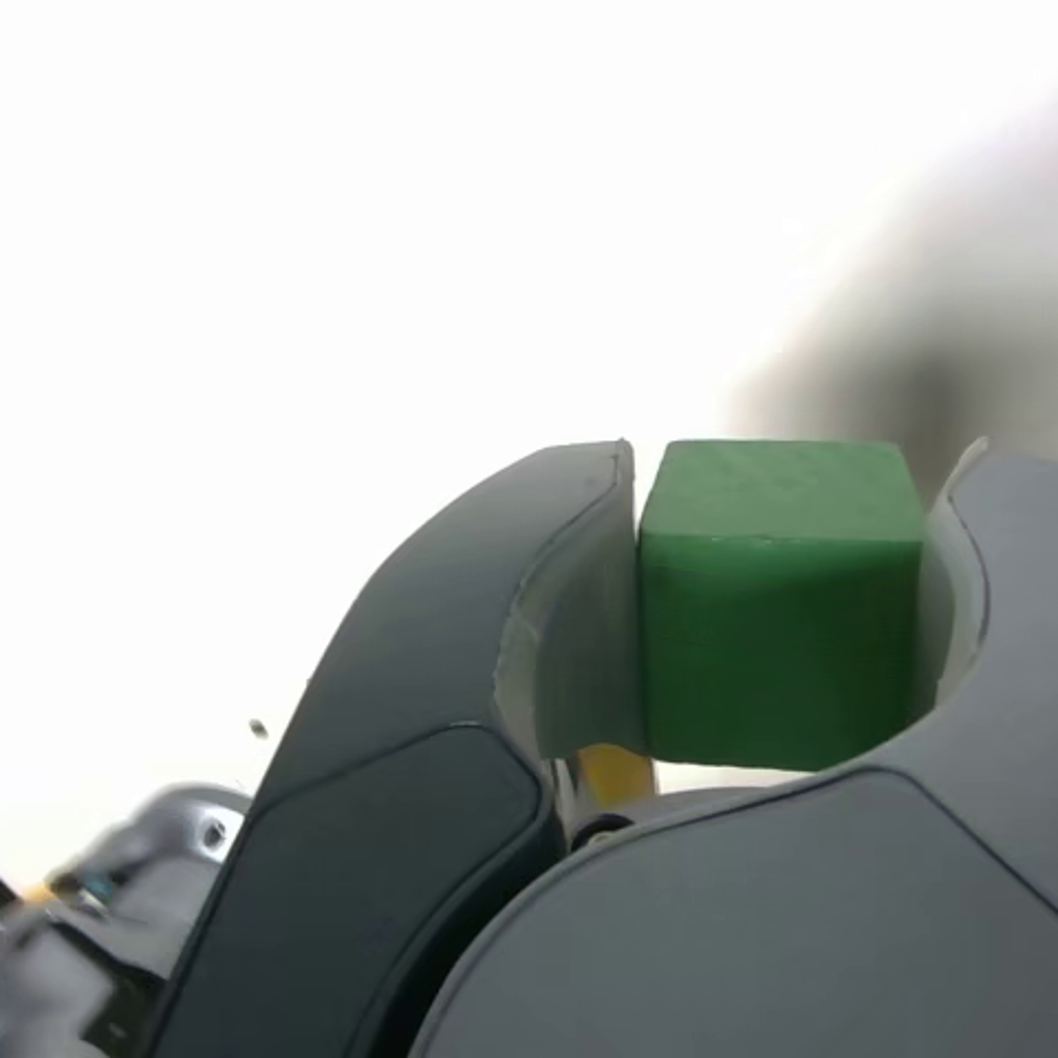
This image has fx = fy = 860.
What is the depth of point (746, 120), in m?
0.24
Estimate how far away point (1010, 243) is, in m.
0.24
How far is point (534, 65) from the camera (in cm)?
24.6
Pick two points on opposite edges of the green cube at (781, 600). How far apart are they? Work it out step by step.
Real size ≈ 5.1 cm
Endpoints: (781, 441), (781, 768)
Apparent size = 768 - 441 = 327 px
